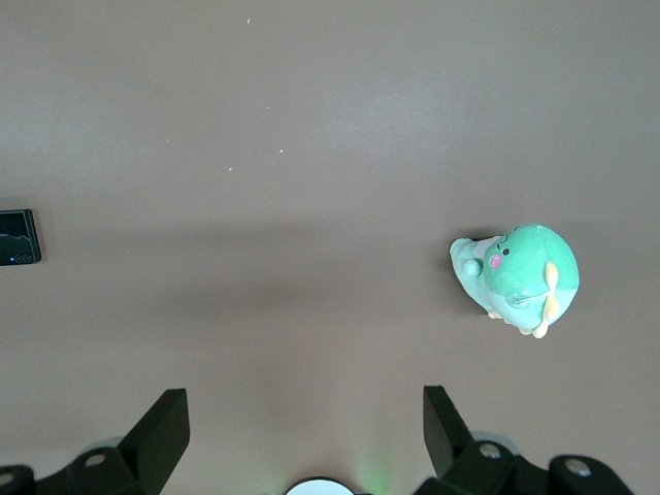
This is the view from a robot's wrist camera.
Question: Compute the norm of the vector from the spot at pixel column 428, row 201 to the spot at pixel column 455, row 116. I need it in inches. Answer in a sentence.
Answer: The spot at pixel column 455, row 116 lies at a distance from the spot at pixel column 428, row 201 of about 5.0 inches.

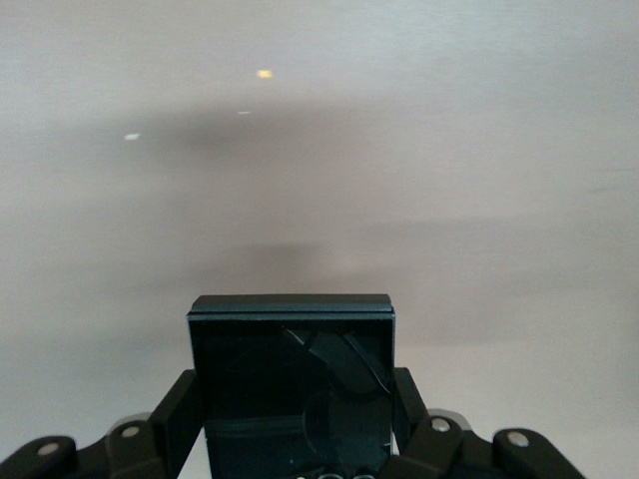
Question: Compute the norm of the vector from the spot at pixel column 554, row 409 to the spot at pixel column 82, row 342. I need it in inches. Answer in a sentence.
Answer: The spot at pixel column 82, row 342 lies at a distance from the spot at pixel column 554, row 409 of about 13.1 inches.

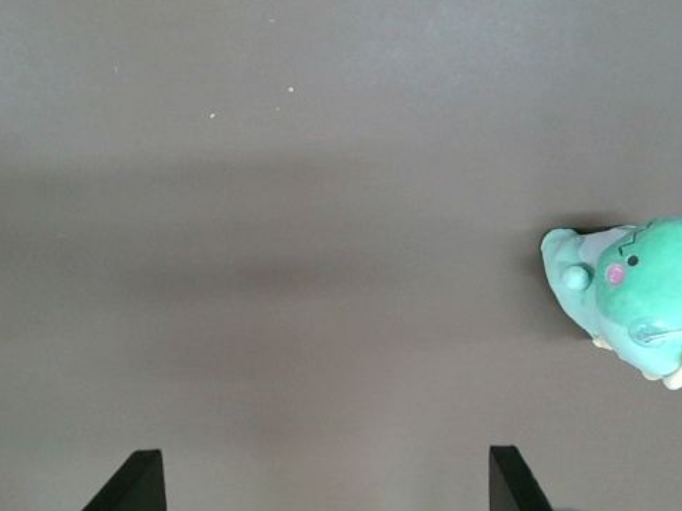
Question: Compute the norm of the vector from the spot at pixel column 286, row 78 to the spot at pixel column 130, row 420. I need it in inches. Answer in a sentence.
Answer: The spot at pixel column 130, row 420 lies at a distance from the spot at pixel column 286, row 78 of about 16.7 inches.

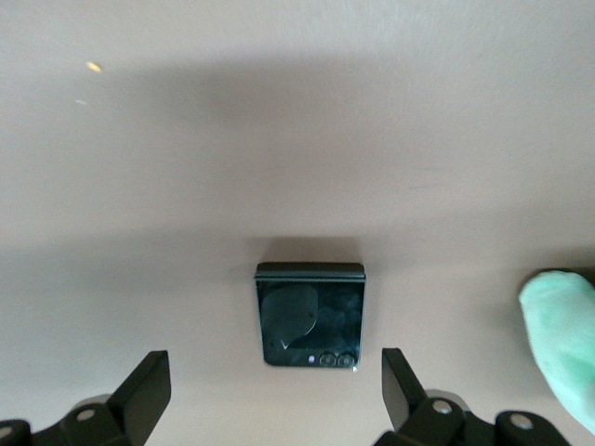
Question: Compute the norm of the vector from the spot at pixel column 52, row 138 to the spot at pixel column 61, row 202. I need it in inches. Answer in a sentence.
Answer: The spot at pixel column 61, row 202 lies at a distance from the spot at pixel column 52, row 138 of about 1.6 inches.

